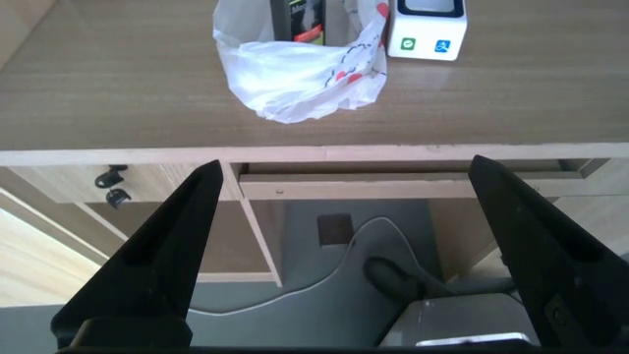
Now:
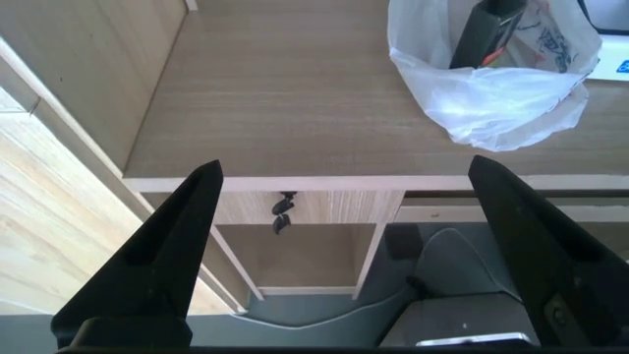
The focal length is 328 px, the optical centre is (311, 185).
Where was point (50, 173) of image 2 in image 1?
out of view
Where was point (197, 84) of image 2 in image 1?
[43, 67]
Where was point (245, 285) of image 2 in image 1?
hidden
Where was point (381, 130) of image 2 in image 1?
[198, 106]
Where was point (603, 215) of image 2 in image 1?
[442, 190]
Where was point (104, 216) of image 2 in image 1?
out of view
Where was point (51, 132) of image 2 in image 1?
out of view
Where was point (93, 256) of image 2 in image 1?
out of view
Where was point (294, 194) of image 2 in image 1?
[122, 168]
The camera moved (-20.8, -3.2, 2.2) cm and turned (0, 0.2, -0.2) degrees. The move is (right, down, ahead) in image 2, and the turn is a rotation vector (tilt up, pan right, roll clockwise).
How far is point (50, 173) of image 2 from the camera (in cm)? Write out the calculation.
Same point in image 1: out of view, so can't triangulate
Depth: about 29.5 cm
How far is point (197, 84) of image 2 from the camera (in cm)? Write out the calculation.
Same point in image 1: (43, 67)
Lens distortion: small
Corrected for the turn = (43, 67) rotated by (0, -0.2, 0.2) degrees = (42, 66)
Shift in x = 42 - 197 = -155 px
Pixels from centre = 42 - 311 = -269 px
Depth = (focal length * move right - pixels from centre * move ahead) / shift = (328 * (-20.8) - (-269) * 2.2) / (-155) = (-6822.4 - (-591.8)) / (-155) = -6230.6 / (-155) = 40.2 cm
